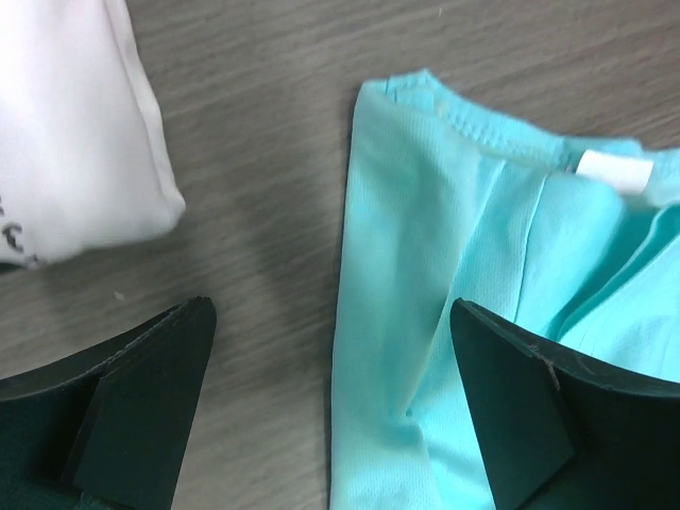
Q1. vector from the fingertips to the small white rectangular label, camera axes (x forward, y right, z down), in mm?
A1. (23, 123, -53)

